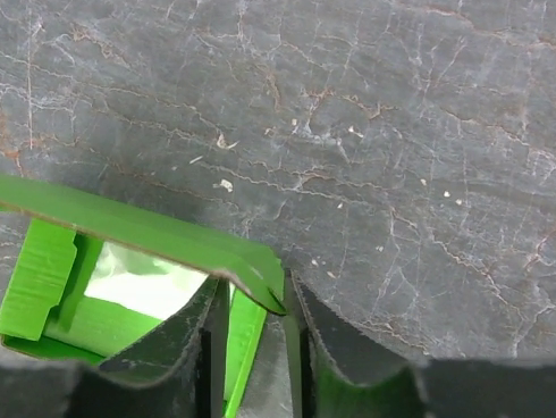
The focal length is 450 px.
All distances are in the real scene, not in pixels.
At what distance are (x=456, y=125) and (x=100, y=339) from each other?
8.79 inches

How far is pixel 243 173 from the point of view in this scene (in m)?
0.246

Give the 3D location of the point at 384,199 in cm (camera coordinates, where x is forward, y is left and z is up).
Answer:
(23.7, -5.6, 0.5)

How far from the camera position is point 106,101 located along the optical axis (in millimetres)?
261

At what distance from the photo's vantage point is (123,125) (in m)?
0.257

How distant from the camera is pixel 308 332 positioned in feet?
0.303

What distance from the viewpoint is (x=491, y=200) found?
232mm

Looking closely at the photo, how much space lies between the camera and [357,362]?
74mm

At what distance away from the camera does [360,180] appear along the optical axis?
0.239m

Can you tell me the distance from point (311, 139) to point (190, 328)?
170 millimetres

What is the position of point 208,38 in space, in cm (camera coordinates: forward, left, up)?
(26.2, 4.1, 10.0)

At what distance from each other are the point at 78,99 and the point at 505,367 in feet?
0.911

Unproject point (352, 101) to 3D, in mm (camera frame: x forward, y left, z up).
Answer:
(248, -41, 59)

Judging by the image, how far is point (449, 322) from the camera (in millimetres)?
223

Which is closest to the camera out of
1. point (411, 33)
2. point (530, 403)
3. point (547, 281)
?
point (530, 403)

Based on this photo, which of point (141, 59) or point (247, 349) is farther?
point (141, 59)

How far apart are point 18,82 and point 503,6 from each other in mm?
286

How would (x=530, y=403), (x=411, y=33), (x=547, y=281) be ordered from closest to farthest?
1. (x=530, y=403)
2. (x=547, y=281)
3. (x=411, y=33)

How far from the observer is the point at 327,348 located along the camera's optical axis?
8.3 cm

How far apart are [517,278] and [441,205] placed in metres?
0.052

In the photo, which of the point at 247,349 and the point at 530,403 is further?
the point at 247,349

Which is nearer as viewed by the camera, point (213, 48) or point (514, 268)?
point (514, 268)

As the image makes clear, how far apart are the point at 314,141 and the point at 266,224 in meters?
0.053
